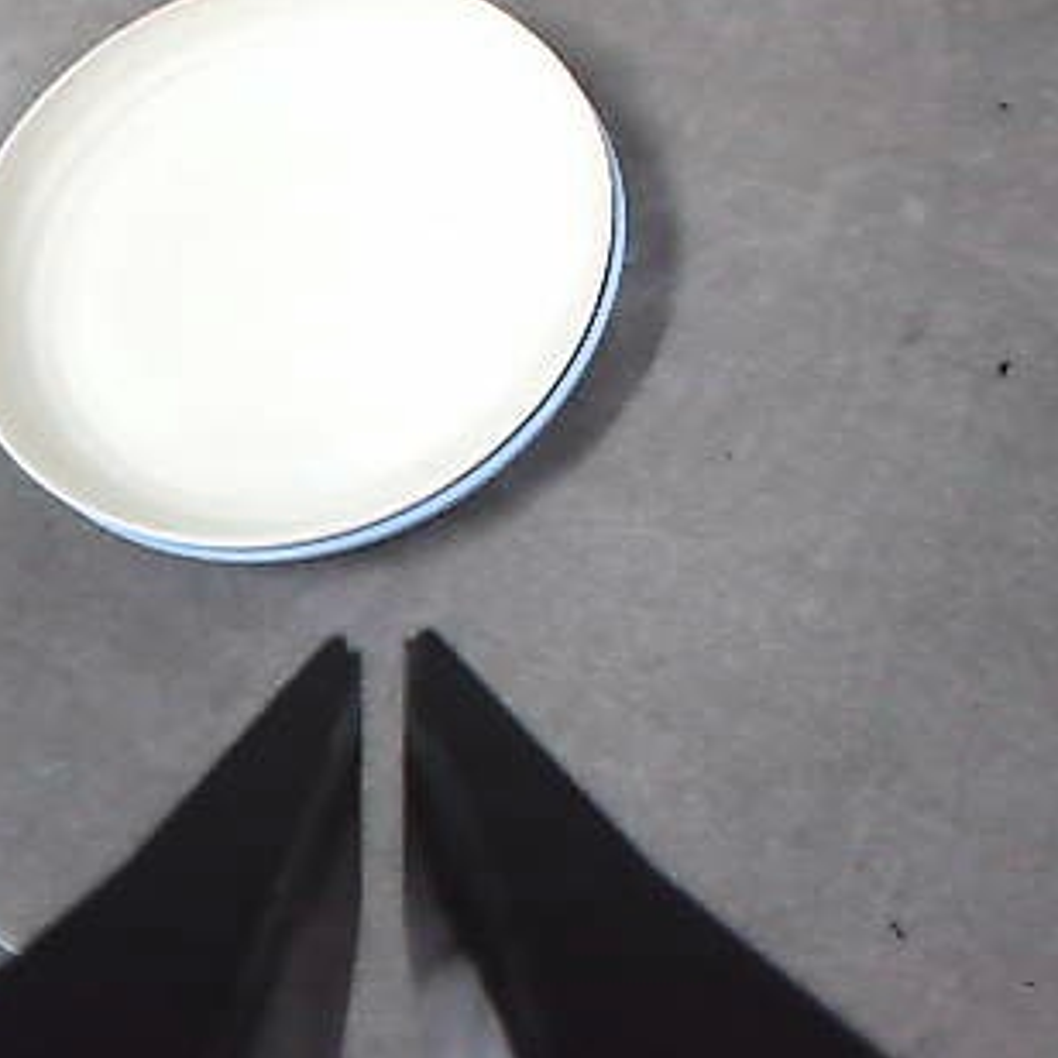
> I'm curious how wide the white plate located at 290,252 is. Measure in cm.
19.7 centimetres.
